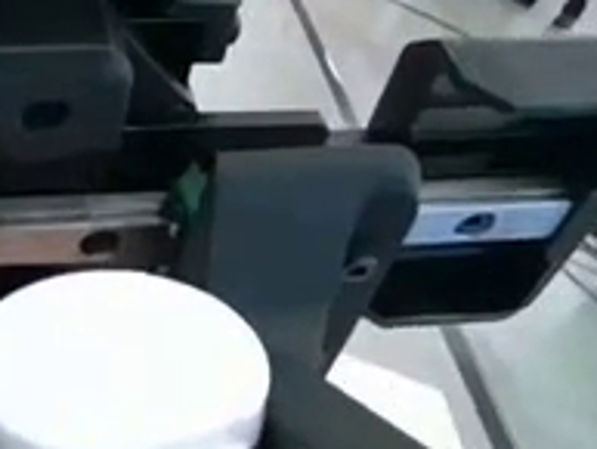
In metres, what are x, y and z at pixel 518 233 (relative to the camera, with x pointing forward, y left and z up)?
(0.187, -0.035, -0.002)

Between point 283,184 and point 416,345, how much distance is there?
2.665m

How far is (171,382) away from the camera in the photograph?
0.088 meters

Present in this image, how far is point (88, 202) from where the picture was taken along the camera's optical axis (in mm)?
152

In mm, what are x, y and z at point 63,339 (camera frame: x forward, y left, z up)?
(90, 21, -11)

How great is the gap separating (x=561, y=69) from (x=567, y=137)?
14 millimetres

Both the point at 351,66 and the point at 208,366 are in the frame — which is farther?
the point at 351,66

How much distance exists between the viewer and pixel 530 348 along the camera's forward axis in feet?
10.226

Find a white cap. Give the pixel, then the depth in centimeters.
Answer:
(115, 444), 8.1 centimeters

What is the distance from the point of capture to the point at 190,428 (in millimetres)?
84

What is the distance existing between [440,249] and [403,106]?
3.5cm

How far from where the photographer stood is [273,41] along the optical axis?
3.950 m

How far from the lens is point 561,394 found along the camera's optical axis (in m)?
2.998

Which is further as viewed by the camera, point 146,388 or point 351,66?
point 351,66

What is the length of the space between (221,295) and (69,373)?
50 mm

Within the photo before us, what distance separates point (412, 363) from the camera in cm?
268.1

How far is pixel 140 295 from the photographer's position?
0.323ft
